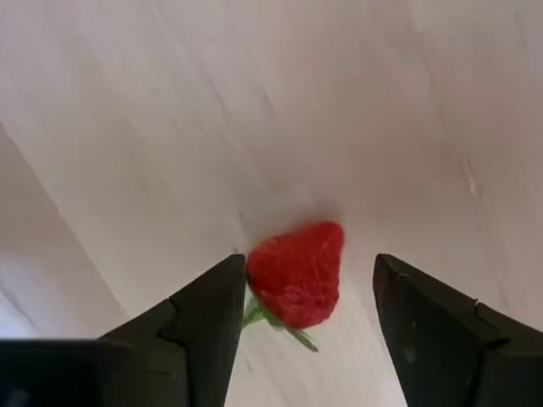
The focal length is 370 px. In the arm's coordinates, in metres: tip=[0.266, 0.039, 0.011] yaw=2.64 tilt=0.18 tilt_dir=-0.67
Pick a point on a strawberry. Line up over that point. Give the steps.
Strawberry: at (298, 275)
Spot straight below the gripper: (315, 259)
Error right in the picture ≈ -0.004 m
Error up in the picture ≈ -0.005 m
Picture right, in the arm's axes = (cos(yaw), sin(yaw)) = (cos(2.64), sin(2.64)) = (-0.877, 0.481)
Picture up, in the arm's axes = (-sin(yaw), cos(yaw)) = (-0.481, -0.877)
Move = error right × picture right + error up × picture up = -0.004 × (-0.877, 0.481) + (-0.005) × (-0.481, -0.877) = (0.006, 0.002) m
Target = tip + move = (0.266, 0.039) + (0.006, 0.002) = (0.272, 0.041) m
Length of the move = √(0.006² + 0.002²) = 0.006 m
Lined up before moving (within 0.02 m)? 0.006 < 0.02, so yes
